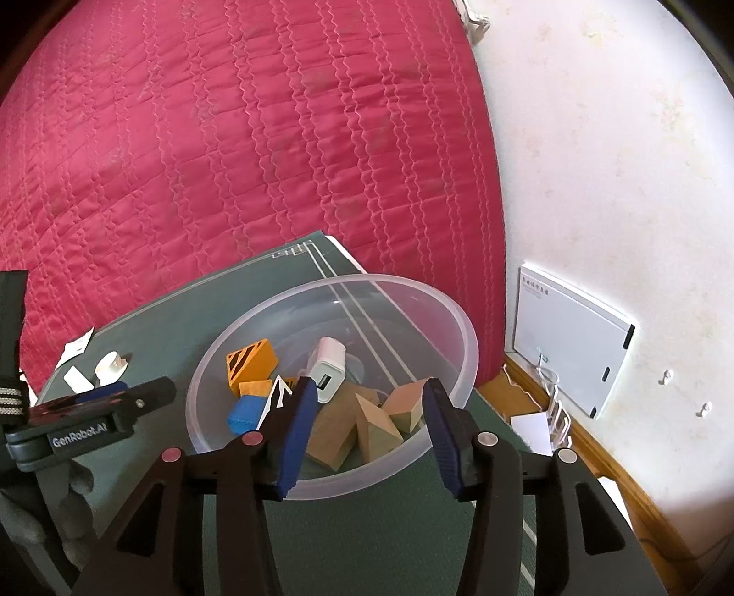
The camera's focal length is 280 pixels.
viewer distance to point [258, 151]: 0.477 m.
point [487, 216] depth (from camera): 0.704 m.
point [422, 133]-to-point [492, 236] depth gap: 0.179 m.
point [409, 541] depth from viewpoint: 0.108 m.
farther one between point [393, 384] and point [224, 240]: Point [224, 240].
